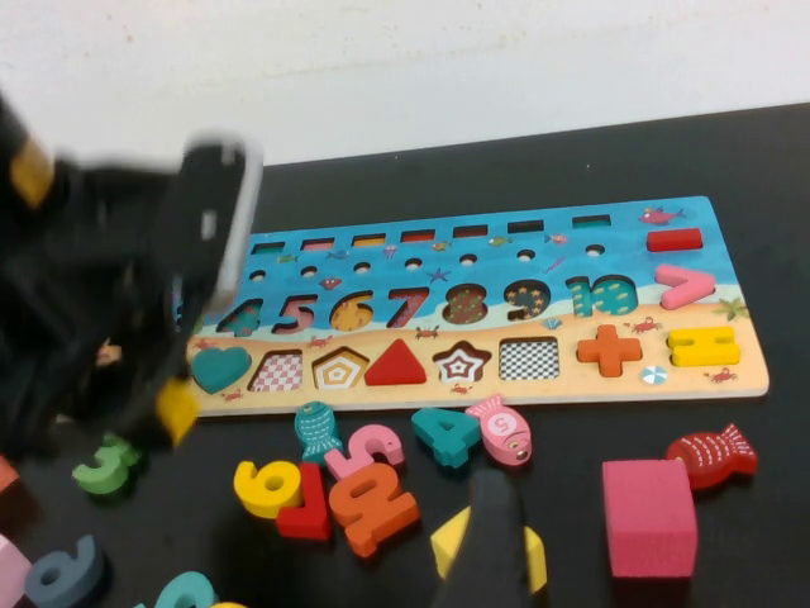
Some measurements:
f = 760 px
**Question:** Could you check which is nearer to the camera, the pink cube at (651, 519) or the red triangle at (398, 366)?
[A] the pink cube [B] the red triangle
**Answer:** [A]

**Question:** What is the real-world size of the pink cube at (651, 519) at its longest?
[A] 101 millimetres [B] 45 millimetres [C] 30 millimetres [D] 67 millimetres
**Answer:** [B]

